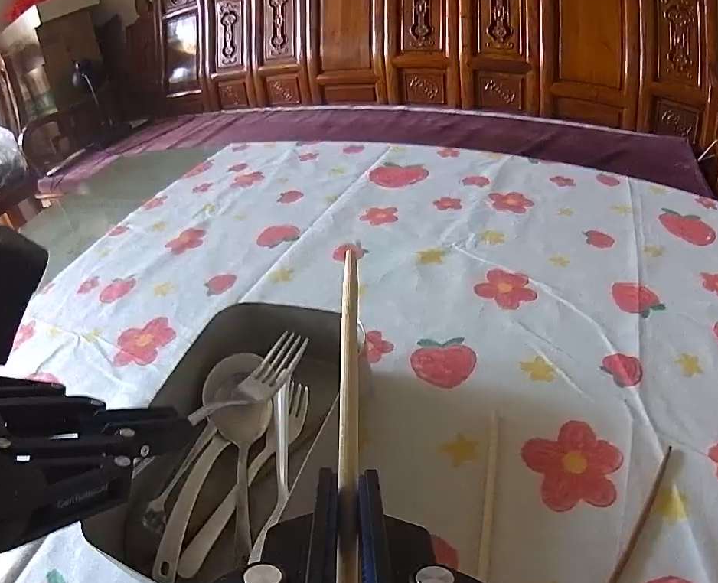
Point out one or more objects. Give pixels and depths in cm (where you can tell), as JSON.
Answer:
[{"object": "white plastic fork", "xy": [296, 418], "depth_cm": 30.3}, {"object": "tray", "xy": [266, 317], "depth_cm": 35.0}, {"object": "long pale wooden chopstick", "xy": [348, 389]}, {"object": "flower-and-strawberry tablecloth", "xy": [580, 282], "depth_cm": 40.7}]

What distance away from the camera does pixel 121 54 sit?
1.715 metres

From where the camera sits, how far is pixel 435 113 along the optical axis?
1.197 metres

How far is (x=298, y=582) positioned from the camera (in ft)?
0.243

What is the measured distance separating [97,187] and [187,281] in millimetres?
543

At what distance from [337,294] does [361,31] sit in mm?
1164

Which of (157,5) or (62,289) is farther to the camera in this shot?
(157,5)

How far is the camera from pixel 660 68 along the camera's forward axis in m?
0.931

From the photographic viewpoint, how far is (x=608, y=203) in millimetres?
521

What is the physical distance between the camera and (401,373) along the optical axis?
13.59 inches

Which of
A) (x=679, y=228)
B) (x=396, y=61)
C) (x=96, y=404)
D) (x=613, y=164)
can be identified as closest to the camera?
(x=96, y=404)

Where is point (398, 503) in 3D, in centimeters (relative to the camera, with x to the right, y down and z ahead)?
(2.4, 12.7, 26.2)

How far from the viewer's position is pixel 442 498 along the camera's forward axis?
261 mm

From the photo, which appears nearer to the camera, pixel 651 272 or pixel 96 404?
pixel 96 404

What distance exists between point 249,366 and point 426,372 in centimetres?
12.9

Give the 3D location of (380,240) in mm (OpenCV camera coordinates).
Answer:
(22, -54, 496)

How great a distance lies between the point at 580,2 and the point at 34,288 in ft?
4.343

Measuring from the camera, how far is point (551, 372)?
1.075 feet
